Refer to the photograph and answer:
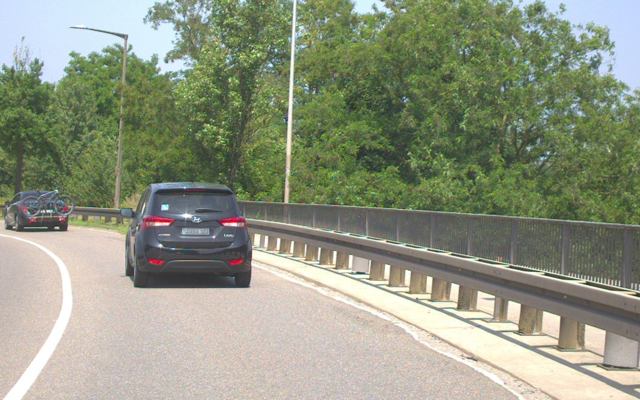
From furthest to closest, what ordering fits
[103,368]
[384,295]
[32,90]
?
[32,90] → [384,295] → [103,368]

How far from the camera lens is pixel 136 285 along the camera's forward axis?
21338mm

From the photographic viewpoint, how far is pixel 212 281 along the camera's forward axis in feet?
73.7

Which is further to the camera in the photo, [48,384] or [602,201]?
[602,201]

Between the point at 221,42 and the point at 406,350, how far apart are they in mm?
38590

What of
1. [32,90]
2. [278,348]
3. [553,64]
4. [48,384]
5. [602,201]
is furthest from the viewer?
[32,90]

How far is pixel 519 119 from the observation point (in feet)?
154

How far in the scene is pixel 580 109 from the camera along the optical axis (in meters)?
42.9

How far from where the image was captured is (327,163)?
42395 mm

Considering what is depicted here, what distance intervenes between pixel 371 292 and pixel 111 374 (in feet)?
28.0

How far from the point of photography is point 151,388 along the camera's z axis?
10598mm

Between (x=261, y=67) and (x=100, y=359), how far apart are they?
37.8 metres

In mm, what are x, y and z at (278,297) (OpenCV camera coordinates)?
(-582, 1352, 19835)

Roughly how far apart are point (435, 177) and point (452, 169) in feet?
3.41

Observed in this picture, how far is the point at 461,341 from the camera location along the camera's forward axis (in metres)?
13.6

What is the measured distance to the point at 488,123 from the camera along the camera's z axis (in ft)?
138

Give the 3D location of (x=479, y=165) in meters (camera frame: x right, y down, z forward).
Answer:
(4.75, -1.03, 42.27)

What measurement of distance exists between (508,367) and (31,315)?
689 cm

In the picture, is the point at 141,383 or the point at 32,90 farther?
the point at 32,90

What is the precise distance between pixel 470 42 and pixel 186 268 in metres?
24.6

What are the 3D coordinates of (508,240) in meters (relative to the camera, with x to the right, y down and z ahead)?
(3.29, 0.70, 24.76)

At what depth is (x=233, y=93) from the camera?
50737 mm

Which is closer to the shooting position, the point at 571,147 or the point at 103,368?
the point at 103,368
